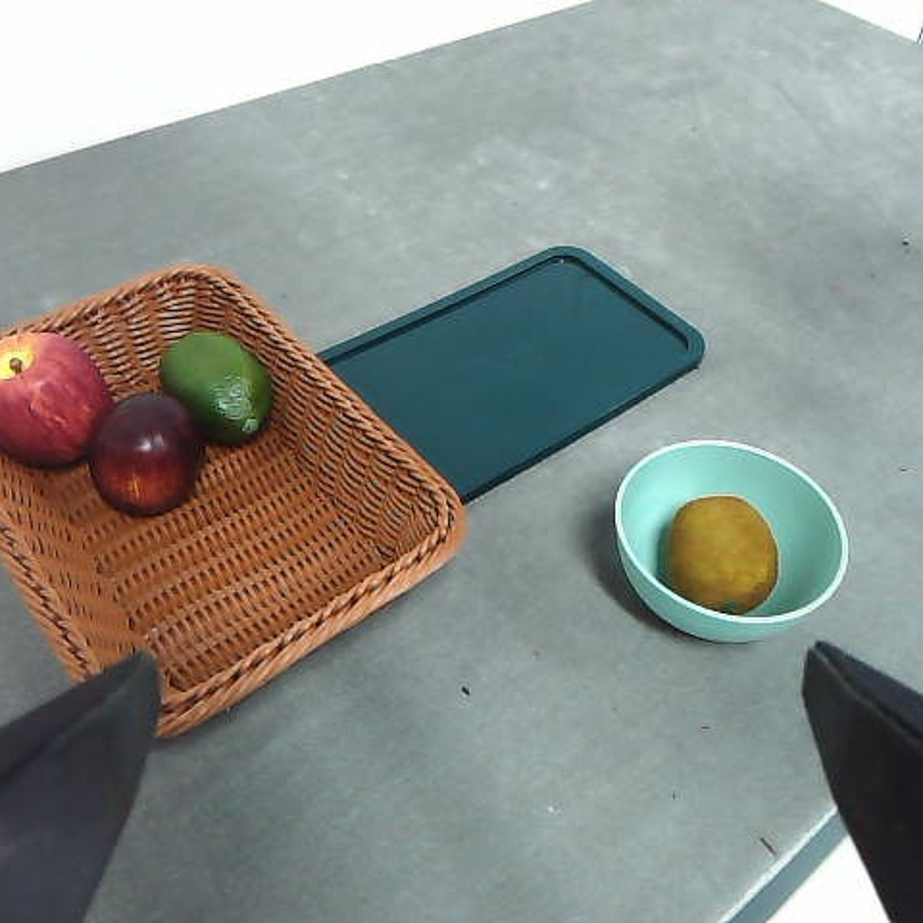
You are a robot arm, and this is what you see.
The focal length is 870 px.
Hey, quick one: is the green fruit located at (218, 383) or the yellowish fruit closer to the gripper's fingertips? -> the yellowish fruit
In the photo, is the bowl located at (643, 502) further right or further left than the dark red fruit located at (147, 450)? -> right
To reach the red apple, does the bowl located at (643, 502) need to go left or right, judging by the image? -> left
